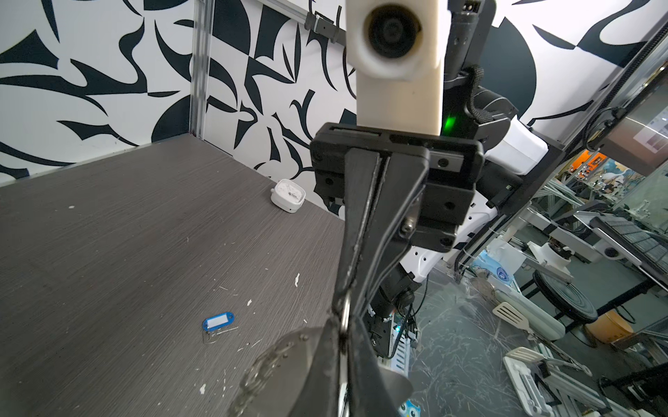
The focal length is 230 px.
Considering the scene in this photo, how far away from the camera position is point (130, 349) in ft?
1.101

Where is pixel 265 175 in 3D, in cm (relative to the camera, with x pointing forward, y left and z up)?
(86.7, 28.6, 8.4)

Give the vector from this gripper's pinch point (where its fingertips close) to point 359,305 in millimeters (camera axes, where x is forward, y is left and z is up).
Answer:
(1, -8, 10)

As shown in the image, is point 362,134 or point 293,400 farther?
point 362,134

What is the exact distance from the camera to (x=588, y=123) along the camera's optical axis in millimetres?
423

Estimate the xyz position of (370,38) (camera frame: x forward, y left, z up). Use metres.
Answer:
(0.087, -0.010, 0.056)

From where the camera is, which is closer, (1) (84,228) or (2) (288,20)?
(1) (84,228)

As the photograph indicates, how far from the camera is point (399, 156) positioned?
0.124m

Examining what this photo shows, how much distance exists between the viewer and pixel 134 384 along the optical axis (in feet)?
1.022

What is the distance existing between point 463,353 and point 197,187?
775mm

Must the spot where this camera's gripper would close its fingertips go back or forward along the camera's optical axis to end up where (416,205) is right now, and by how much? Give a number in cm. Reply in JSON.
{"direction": "forward", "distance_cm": 4.1}

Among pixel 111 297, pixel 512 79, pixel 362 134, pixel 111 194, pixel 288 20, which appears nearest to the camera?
pixel 362 134

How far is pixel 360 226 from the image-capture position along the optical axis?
0.359ft

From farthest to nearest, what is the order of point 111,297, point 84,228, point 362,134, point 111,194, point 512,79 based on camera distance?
point 512,79 → point 111,194 → point 84,228 → point 111,297 → point 362,134

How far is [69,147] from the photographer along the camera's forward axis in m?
0.532

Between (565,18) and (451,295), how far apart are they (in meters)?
0.678

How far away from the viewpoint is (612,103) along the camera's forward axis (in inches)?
19.70

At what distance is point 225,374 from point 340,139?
39.8cm

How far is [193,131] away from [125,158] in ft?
0.865

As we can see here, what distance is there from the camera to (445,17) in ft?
0.269

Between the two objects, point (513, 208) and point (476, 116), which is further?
point (513, 208)

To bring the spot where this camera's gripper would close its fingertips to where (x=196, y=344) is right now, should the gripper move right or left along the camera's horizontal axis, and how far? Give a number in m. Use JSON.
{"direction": "left", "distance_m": 0.231}

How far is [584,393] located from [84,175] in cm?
128.1

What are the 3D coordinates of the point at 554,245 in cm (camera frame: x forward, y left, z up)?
(107.4, -97.6, -20.2)

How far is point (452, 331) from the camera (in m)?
0.591

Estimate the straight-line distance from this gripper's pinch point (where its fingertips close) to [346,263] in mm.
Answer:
26

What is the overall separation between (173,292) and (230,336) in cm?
12.6
